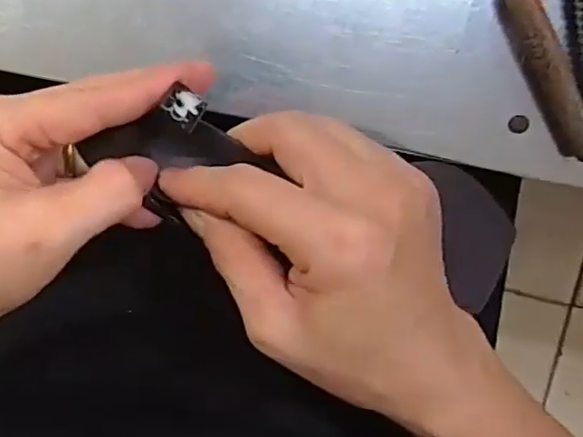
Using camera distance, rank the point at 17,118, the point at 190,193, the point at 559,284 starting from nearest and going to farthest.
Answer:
the point at 17,118
the point at 190,193
the point at 559,284

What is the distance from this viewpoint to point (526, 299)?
130.6 cm

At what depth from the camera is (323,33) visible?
338 mm

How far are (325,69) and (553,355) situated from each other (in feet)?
3.64

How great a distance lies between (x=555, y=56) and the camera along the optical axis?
33.9cm

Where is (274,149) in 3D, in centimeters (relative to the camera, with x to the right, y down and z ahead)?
(-0.8, -2.8, 23.5)

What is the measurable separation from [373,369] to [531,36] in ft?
0.70

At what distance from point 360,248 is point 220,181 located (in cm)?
5.7

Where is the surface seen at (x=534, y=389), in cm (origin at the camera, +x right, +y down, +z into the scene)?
(45.3, 32.0, 131.5)

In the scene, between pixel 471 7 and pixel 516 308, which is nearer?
pixel 471 7

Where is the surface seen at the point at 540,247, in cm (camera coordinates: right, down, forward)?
(47.1, 4.6, 129.6)

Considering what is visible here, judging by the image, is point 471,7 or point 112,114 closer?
point 112,114

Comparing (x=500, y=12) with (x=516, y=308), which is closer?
(x=500, y=12)

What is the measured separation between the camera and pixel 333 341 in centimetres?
21.9

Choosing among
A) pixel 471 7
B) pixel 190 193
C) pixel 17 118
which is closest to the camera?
pixel 17 118

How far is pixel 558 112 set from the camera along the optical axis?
355mm

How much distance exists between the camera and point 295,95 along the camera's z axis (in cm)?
34.8

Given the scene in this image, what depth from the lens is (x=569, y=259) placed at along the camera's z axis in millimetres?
1287

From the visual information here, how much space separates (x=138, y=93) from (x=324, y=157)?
7.6 centimetres

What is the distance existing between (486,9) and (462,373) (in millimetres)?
204

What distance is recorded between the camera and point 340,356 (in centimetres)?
22.1

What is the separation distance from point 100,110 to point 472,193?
0.18m

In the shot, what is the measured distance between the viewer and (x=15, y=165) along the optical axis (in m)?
0.21
